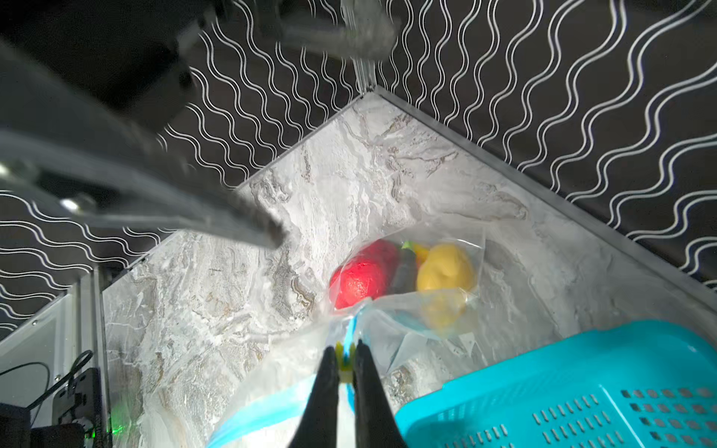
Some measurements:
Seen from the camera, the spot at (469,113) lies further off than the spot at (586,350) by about 10 inches.
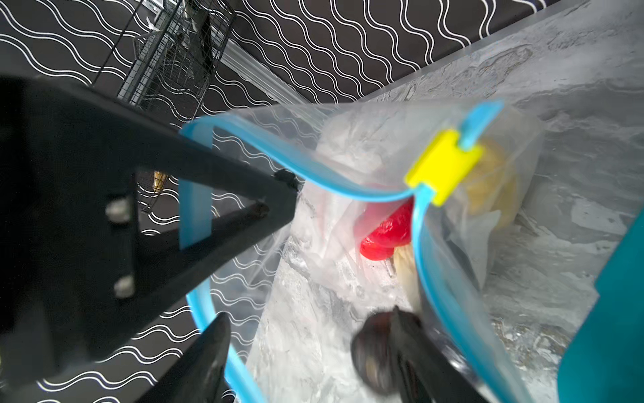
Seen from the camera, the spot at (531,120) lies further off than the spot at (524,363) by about 2 inches.
